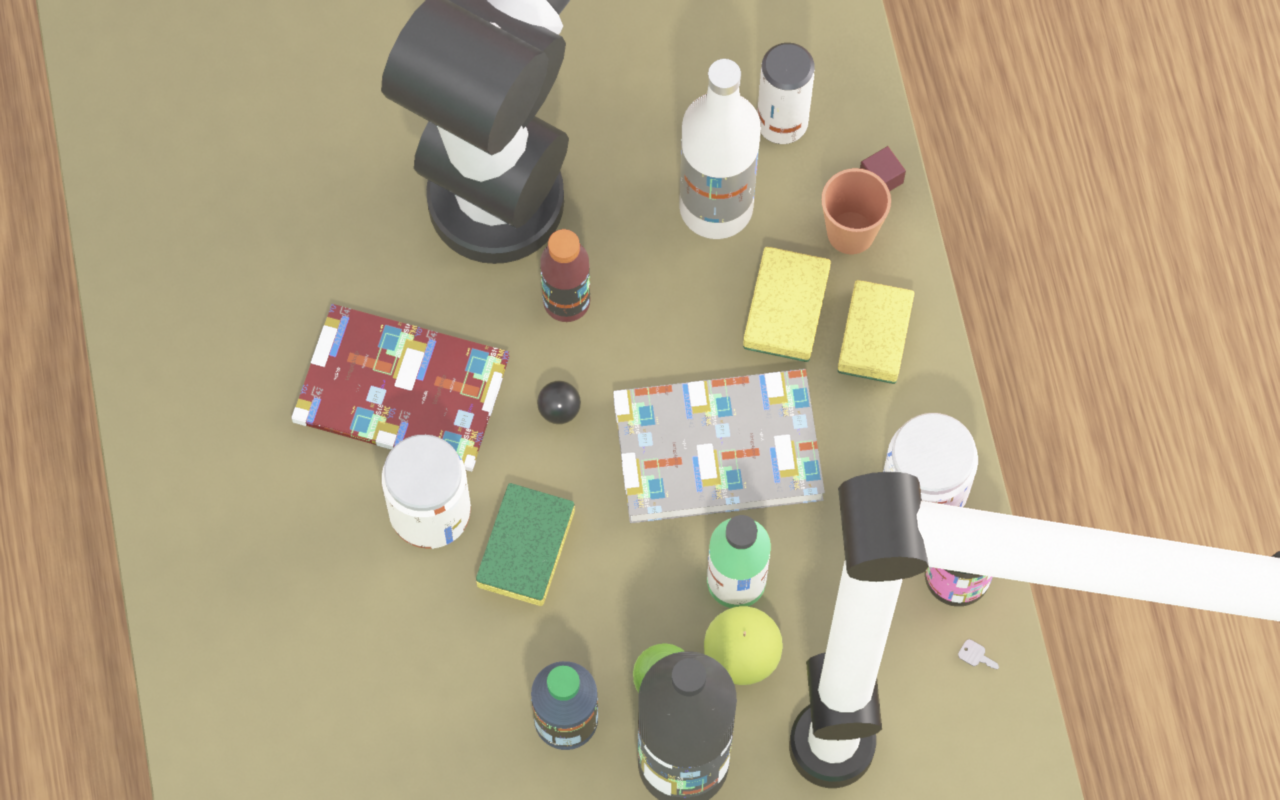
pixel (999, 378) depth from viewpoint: 4.08 m
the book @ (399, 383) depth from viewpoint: 3.15 m
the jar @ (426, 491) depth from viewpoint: 3.00 m
